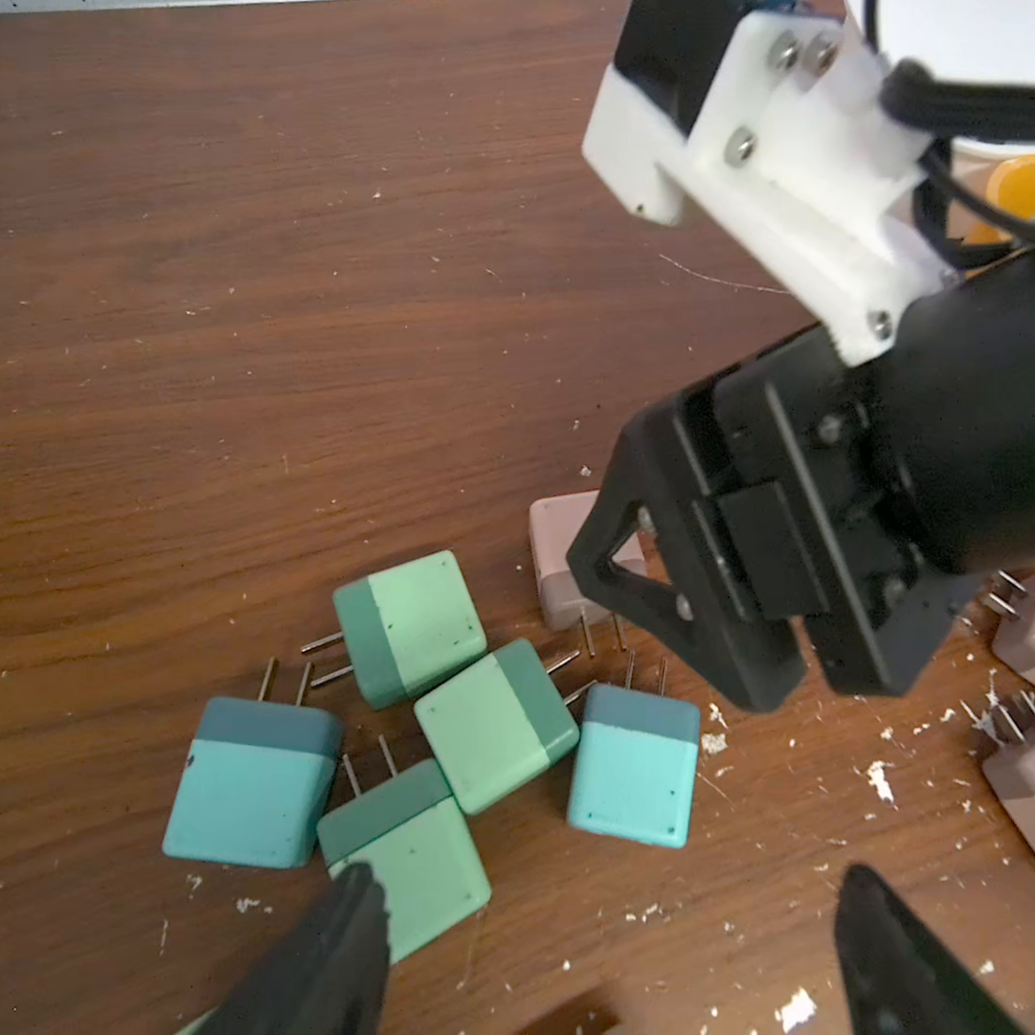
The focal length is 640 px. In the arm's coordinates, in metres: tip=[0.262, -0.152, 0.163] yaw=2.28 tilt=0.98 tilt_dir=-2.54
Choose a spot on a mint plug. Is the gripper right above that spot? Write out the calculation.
Mint plug: at (405, 850)
Spot straight below the gripper: (536, 885)
Error right in the image ≈ -0.043 m
Error up in the image ≈ 0.009 m
Image right, in the arm's axes = (cos(yaw), sin(yaw)) = (cos(2.28), sin(2.28)) = (-0.651, 0.759)
Image up, in the arm's axes = (-sin(yaw), cos(yaw)) = (-0.759, -0.651)
Move = error right × image right + error up × image up = -0.043 × (-0.651, 0.759) + 0.009 × (-0.759, -0.651) = (0.021, -0.038) m
Target = tip + move = (0.262, -0.152) + (0.021, -0.038) = (0.283, -0.190) m
Length of the move = √(0.021² + (-0.038)²) = 0.043 m
Lined up (within 0.02 m)? 0.043 ≥ 0.02, so no
